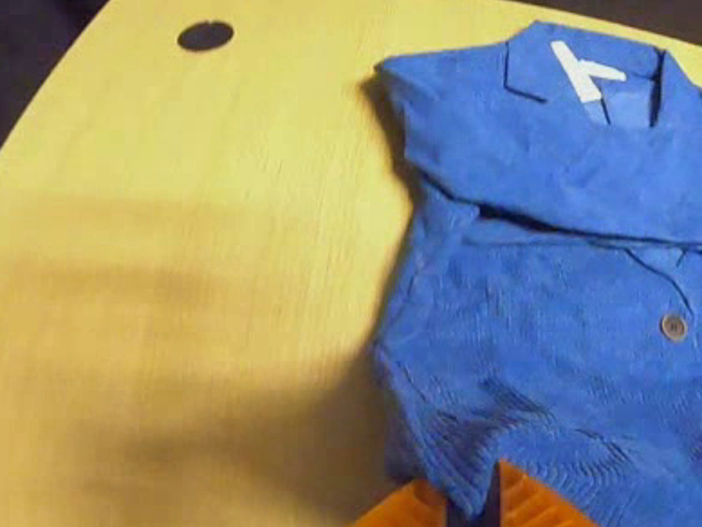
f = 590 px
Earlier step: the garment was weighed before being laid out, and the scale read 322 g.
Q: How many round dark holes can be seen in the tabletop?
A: One hole
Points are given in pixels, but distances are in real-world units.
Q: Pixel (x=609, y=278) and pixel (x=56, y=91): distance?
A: 20.8 in.
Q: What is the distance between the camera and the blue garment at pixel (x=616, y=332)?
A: 13.8 in.
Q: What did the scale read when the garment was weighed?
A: 322 g
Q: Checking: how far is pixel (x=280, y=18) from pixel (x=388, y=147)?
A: 9.1 in.
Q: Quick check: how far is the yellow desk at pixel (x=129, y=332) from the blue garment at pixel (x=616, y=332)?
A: 12.7 in.
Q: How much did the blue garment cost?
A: I can't tell the garment's price from this photo.
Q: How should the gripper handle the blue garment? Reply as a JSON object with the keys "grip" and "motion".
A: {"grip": "pinch the fabric gently but firmly", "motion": "move slowly and keep the cloth from bunching up"}
